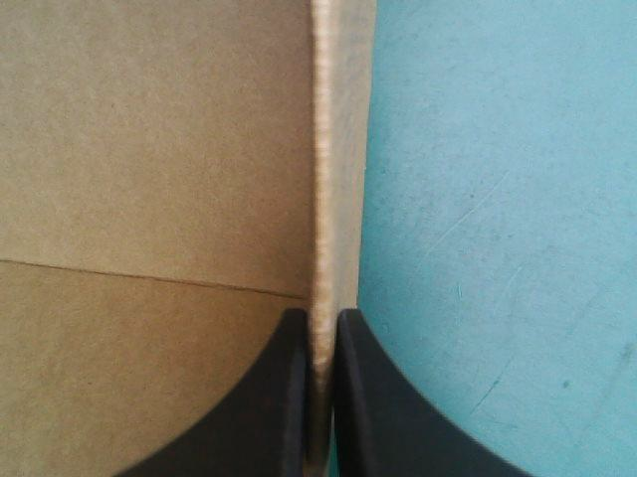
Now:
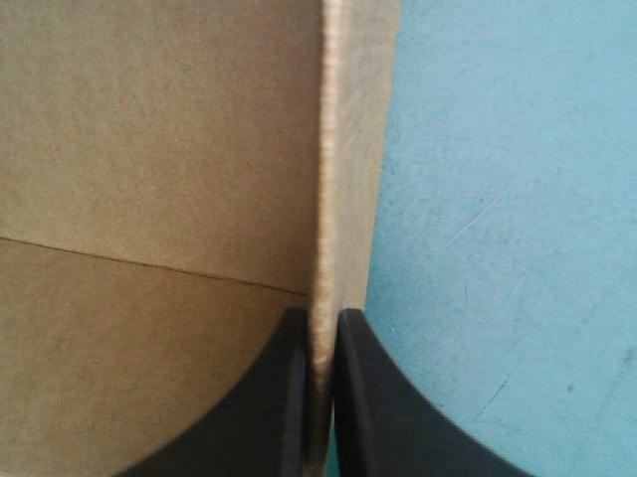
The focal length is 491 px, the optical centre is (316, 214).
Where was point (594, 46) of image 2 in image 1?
[586, 37]
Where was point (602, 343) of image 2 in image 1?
[598, 339]
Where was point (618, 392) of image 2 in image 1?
[616, 388]
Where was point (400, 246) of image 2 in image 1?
[391, 244]
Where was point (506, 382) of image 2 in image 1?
[499, 378]
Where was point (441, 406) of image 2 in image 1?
[434, 403]
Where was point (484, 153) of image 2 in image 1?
[474, 149]
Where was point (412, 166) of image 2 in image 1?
[402, 164]
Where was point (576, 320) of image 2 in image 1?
[571, 316]
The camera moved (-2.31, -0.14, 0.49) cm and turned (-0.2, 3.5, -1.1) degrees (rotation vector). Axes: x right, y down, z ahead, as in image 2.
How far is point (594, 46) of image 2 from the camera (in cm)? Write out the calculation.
In image 1: (586, 37)
Lens distortion: small
Corrected for the turn = (586, 37) rotated by (0.2, -3.5, 1.1) degrees = (552, 45)
Parallax in x = 552 - 594 = -42 px
Pixels from centre = 552 - 316 = 236 px
Depth = (focal length * move right - pixels from centre * move ahead) / parallax = (491 * (-2.31) - 236 * 0.49) / (-42) = (-1134.21 - 115.64) / (-42) = -1249.85 / (-42) = 29.8 cm
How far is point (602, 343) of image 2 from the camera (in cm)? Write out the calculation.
In image 1: (598, 339)
Lens distortion: small
Corrected for the turn = (598, 339) rotated by (0.2, -3.5, 1.1) degrees = (557, 338)
Parallax in x = 557 - 602 = -45 px
Pixels from centre = 557 - 316 = 241 px
Depth = (focal length * move right - pixels from centre * move ahead) / parallax = (491 * (-2.31) - 241 * 0.49) / (-45) = (-1134.21 - 118.09) / (-45) = -1252.3 / (-45) = 27.8 cm
